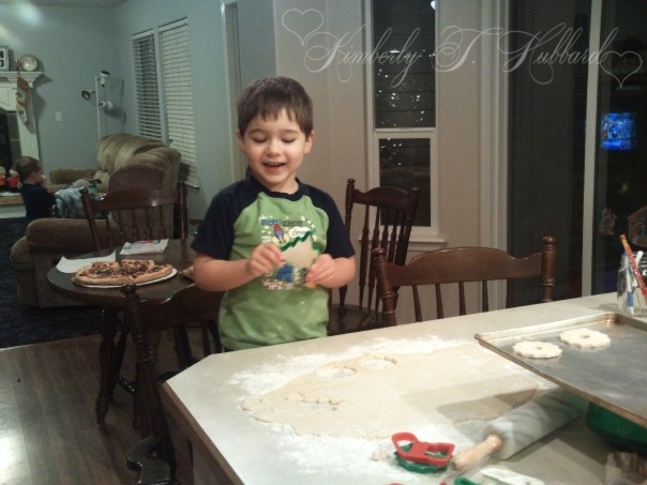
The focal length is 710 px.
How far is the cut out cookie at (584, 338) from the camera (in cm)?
103.4
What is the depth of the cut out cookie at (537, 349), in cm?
97.1
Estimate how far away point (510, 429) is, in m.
0.89
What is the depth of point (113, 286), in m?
2.46
